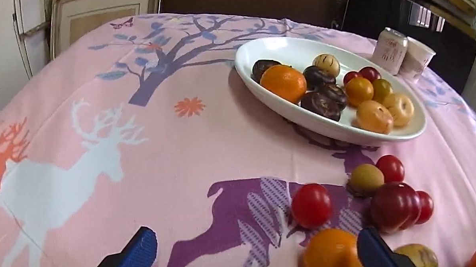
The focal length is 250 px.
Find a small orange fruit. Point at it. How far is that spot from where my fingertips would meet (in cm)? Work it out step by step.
Where the fingertips would meet: at (255, 225), depth ≈ 13.1 cm
Small orange fruit: at (280, 80), depth ≈ 22.5 cm
Forward = object depth - fingertip depth = 22.5 - 13.1 = 9.4 cm
Right of the fingertips ≈ 2.4 cm
Down from the fingertips ≈ -11.3 cm
Total distance = √(forward² + right² + down²) = √(9.4² + 2.4² + (-11.3)²) = 14.9 cm
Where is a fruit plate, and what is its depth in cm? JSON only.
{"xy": [298, 53], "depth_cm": 35.8}
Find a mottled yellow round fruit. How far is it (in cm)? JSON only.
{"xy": [367, 178], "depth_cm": 18.0}
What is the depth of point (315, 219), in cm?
15.4
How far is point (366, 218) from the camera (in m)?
0.178
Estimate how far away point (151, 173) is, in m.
0.180
